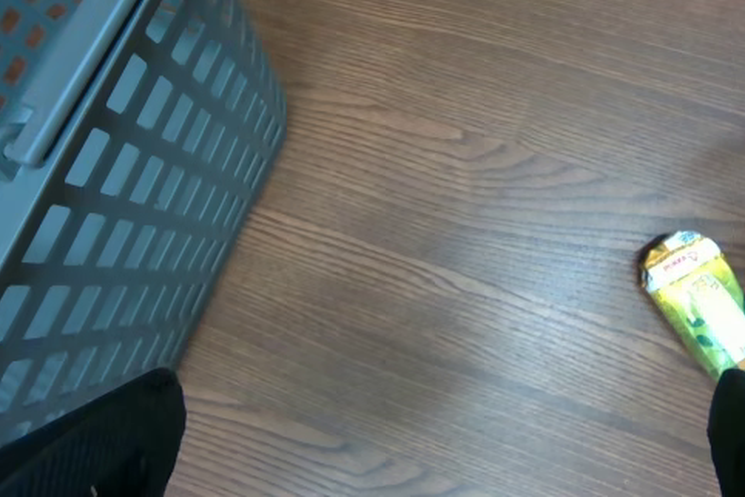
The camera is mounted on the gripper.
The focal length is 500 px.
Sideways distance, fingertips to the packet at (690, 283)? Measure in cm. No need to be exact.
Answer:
20 to the right
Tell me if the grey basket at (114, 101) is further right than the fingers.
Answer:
no
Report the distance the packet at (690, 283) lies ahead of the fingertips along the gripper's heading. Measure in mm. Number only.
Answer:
258
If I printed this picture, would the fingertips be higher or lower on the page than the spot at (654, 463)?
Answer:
higher
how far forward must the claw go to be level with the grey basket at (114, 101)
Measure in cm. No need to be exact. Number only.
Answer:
15
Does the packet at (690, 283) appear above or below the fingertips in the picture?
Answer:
above
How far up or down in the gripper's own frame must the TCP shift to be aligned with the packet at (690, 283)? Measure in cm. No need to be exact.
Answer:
14 down
